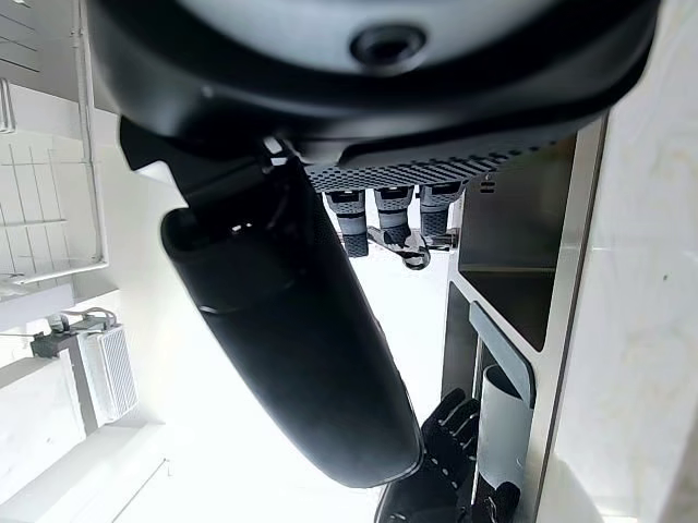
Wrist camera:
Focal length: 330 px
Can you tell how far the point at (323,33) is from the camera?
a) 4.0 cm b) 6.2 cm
a
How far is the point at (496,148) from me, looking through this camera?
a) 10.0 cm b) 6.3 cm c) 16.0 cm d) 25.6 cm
b
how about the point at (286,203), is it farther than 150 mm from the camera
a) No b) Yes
a
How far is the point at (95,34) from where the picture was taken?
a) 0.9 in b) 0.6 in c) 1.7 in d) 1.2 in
c
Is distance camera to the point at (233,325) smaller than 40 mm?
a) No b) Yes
a
